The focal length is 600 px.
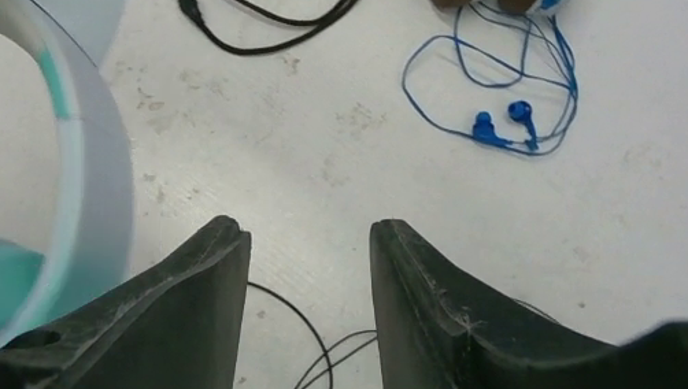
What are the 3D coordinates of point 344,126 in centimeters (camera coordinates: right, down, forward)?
(0.0, -5.1, 44.3)

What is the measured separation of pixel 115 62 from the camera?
17.24 inches

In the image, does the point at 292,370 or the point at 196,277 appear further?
the point at 292,370

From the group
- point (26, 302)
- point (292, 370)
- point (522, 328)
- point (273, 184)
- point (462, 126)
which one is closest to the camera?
point (522, 328)

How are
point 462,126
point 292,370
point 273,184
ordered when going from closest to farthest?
point 292,370
point 273,184
point 462,126

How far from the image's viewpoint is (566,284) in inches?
16.82

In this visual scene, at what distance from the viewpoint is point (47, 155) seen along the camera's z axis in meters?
0.412

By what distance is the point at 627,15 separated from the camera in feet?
1.637

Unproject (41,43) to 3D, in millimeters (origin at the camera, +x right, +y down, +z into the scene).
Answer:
(-81, -40, 152)

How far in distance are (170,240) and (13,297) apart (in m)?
0.274

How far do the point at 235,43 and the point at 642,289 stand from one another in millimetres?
348

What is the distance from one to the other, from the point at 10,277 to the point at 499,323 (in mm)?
113

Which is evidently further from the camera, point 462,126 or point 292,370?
point 462,126

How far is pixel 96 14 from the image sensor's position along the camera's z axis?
6.83 inches

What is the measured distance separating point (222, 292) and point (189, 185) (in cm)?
31.6

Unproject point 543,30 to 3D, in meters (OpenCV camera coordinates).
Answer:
(0.163, -0.135, 0.486)

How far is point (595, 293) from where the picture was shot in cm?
42.7

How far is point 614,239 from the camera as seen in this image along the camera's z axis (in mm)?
441

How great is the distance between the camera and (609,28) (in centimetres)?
49.3

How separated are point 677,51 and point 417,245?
0.476 metres

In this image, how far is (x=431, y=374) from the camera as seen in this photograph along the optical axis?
7.7cm

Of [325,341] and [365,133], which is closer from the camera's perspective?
[325,341]

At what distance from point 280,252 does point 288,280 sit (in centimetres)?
2.0
